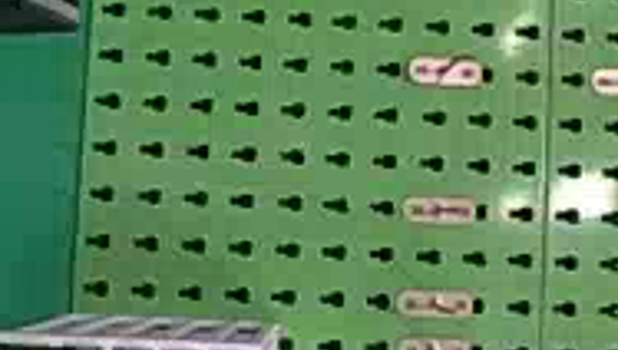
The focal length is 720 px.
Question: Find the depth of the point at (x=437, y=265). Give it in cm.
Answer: 75.0 cm.

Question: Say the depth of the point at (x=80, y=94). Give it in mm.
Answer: Roughly 773 mm from the viewpoint.

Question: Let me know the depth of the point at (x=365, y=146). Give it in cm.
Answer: 76.5 cm or so.

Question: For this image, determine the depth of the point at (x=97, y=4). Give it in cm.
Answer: About 79.3 cm.

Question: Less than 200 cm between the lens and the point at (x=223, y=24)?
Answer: Yes

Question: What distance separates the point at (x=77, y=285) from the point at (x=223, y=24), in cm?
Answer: Looks like 31.7 cm.

